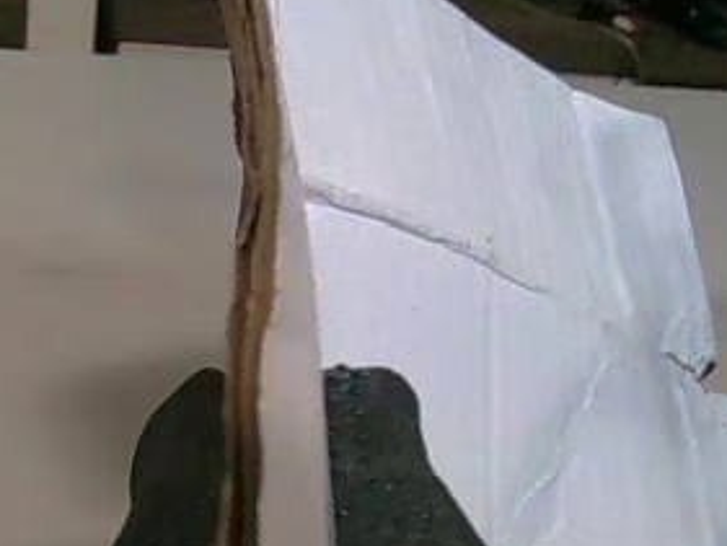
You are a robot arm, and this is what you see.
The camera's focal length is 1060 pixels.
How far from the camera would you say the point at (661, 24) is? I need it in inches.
Its depth is about 44.9 inches.
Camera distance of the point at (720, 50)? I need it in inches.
About 43.7 inches.
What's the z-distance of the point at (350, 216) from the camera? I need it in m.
0.124 meters.
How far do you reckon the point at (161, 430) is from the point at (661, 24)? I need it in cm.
That's roughly 113.3 centimeters.
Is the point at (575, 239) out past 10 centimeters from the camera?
Yes
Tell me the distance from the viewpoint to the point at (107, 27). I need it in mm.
930 millimeters or so.
